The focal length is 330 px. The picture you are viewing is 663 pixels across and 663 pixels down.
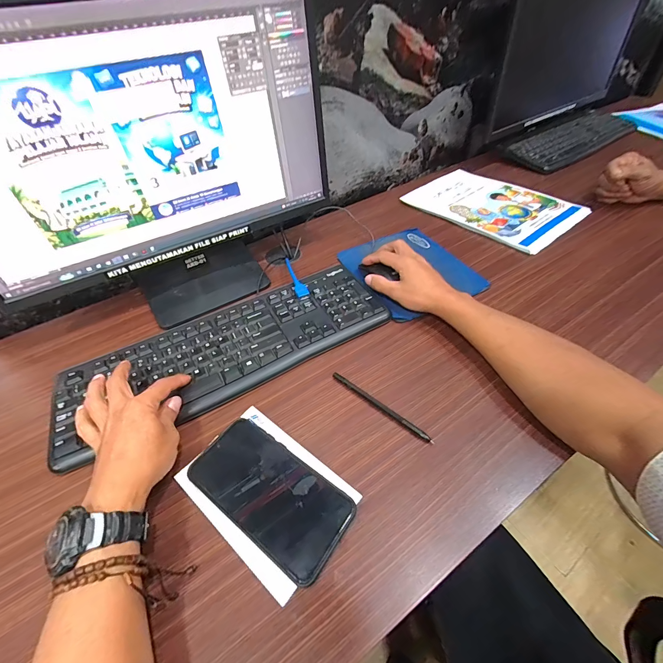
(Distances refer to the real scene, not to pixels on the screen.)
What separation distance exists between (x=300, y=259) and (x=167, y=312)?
0.843ft

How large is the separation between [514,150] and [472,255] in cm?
43.2

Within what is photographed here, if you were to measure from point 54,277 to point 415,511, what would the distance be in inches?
20.95

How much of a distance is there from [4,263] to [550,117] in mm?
1208

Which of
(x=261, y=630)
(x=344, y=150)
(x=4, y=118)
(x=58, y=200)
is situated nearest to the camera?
(x=261, y=630)

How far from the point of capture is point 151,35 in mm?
363

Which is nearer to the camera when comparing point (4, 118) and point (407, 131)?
point (4, 118)

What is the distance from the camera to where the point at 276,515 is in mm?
301

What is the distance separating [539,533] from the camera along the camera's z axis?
0.948 meters

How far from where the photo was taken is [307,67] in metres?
0.457

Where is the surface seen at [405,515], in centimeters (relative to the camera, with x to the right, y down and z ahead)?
(6.8, 17.1, 30.7)

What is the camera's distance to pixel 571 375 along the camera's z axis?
321 mm

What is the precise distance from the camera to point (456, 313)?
0.426 meters

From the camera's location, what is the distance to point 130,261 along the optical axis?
48.3cm

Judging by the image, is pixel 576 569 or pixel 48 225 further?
pixel 576 569

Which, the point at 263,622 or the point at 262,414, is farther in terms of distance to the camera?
the point at 262,414

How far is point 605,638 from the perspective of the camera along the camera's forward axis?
31.78 inches

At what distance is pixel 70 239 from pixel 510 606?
2.489 ft

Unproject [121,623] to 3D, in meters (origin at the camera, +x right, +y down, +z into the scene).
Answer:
(-0.141, 0.196, 0.223)

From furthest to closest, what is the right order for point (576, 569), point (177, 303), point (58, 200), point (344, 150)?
point (576, 569) → point (344, 150) → point (177, 303) → point (58, 200)

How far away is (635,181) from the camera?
2.054 feet

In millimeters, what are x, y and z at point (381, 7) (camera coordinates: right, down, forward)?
(87, -567, 580)

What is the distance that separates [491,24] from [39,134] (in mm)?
911
